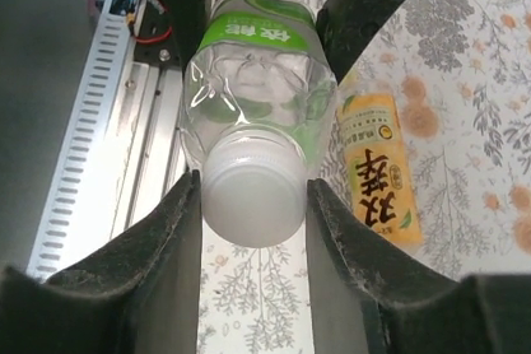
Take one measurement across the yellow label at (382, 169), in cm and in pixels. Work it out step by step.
Real size ≈ 5.7 cm
Edges: (349, 176), (407, 165)
Size in pixels = √((407 - 349)² + (176 - 165)²) = 59 px
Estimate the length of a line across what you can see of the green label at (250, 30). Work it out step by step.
Real size ≈ 3.7 cm
Edges: (207, 29), (297, 32)
Size in pixels = √((297 - 207)² + (32 - 29)²) = 90 px
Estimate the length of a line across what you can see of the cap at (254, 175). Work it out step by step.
Real size ≈ 3.6 cm
Edges: (251, 246), (256, 129)
Size in pixels = √((256 - 251)² + (246 - 129)²) = 117 px
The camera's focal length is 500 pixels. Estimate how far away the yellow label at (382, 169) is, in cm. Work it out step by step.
Distance from the camera = focal length · real size / size in pixels = 500 · 5.7 / 59 = 48.3 cm
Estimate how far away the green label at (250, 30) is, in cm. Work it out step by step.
Distance from the camera = focal length · real size / size in pixels = 500 · 3.7 / 90 = 20.6 cm
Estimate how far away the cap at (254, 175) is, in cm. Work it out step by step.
Distance from the camera = focal length · real size / size in pixels = 500 · 3.6 / 117 = 15.4 cm
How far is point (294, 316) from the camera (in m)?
0.480
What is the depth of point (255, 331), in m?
0.470
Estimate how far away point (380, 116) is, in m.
0.512
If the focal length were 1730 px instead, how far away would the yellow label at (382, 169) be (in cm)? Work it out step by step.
Distance from the camera = focal length · real size / size in pixels = 1730 · 5.7 / 59 = 167.1 cm
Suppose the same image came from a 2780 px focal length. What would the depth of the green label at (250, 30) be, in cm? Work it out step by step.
Distance from the camera = focal length · real size / size in pixels = 2780 · 3.7 / 90 = 114.3 cm
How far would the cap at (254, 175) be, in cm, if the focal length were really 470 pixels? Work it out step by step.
Distance from the camera = focal length · real size / size in pixels = 470 · 3.6 / 117 = 14.5 cm
